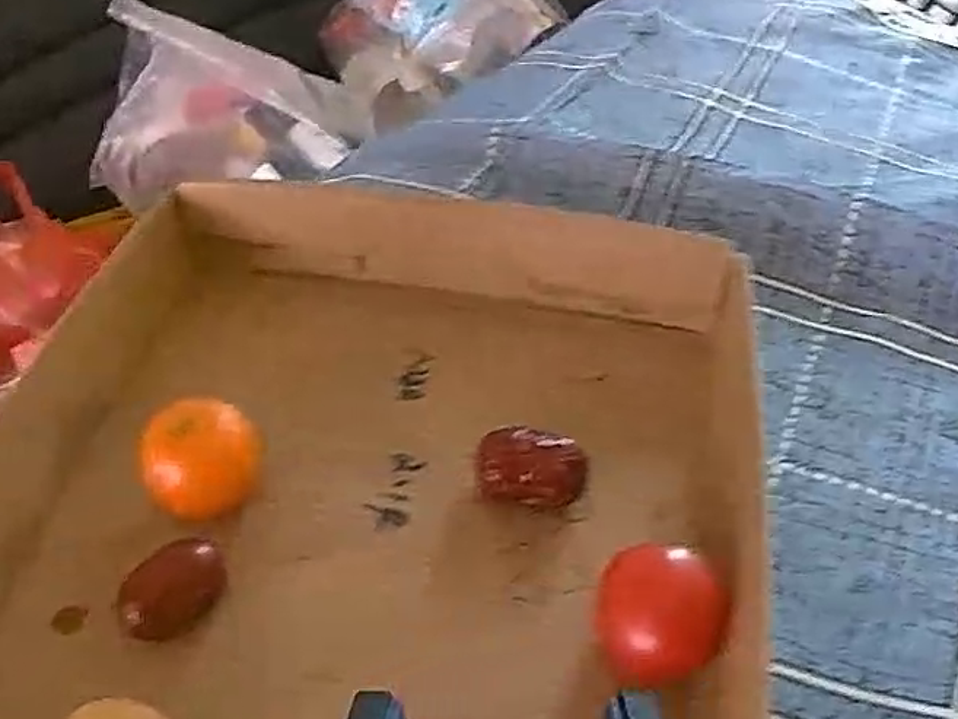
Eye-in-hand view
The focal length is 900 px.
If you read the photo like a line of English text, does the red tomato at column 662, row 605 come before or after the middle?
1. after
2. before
1.
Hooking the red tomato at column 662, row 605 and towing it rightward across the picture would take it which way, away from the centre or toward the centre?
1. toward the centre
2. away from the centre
2.
